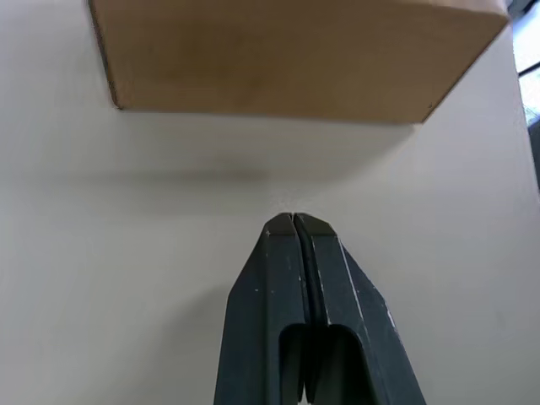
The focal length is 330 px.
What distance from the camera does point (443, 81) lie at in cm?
14.3

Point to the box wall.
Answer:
(295, 58)

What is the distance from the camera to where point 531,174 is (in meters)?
0.186

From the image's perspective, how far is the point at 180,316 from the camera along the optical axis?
0.342ft

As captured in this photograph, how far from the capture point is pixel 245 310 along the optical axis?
0.202 ft

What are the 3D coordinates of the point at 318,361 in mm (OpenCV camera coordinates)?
(9, 30, 61)

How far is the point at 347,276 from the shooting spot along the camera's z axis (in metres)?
0.065

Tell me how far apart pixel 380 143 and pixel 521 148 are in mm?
100

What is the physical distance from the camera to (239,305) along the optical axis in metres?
0.063

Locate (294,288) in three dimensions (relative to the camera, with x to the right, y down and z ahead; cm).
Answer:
(0.5, 1.6, 6.2)

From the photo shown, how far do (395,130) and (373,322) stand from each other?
13.7 cm

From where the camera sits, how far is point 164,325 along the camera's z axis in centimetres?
10.3

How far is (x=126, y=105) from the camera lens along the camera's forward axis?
134 mm
